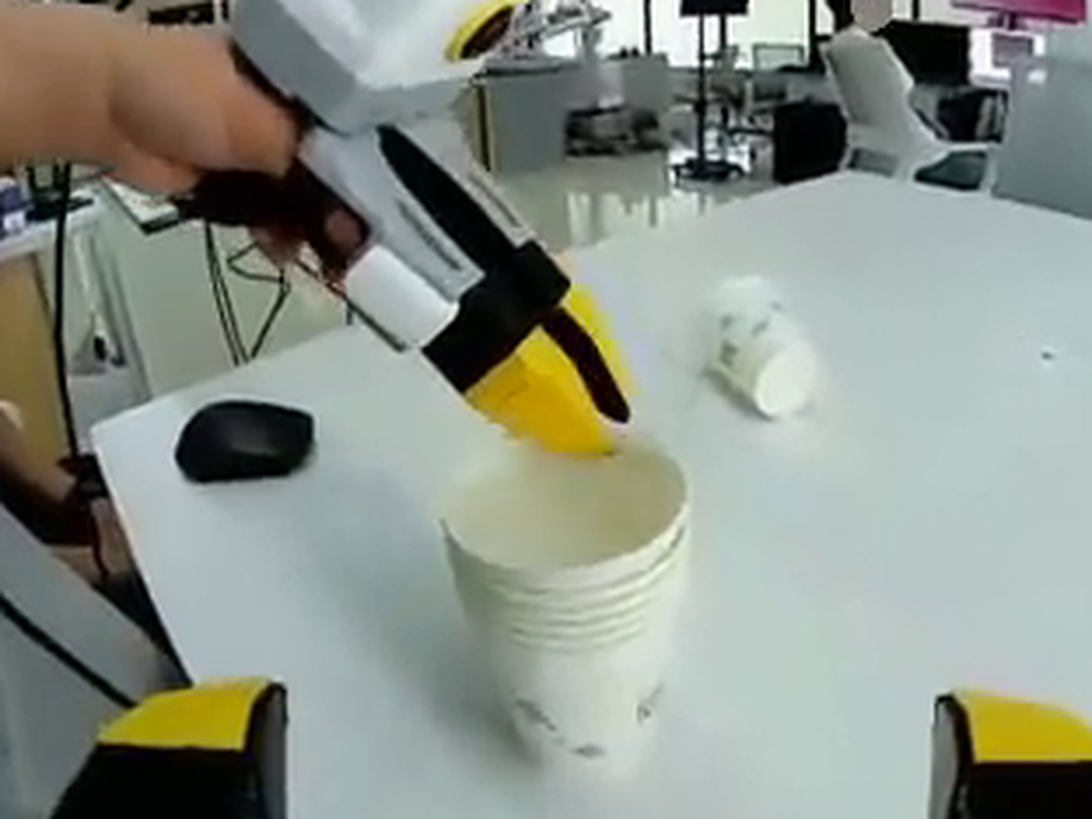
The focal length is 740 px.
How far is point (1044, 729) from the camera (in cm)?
7.8
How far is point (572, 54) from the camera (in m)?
5.113
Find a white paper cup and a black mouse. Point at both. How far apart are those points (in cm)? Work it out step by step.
White paper cup: pixel (516, 519), depth: about 21.6 cm
Black mouse: pixel (236, 439), depth: about 42.6 cm
Offset across the image: about 20.8 cm
Depth offset = 42.6 - 21.6 = 21.0 cm
Total distance = sqrt(offset across the image^2 + depth offset^2) = sqrt(20.8^2 + 21.0^2) = 29.6 cm
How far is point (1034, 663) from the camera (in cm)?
25.7
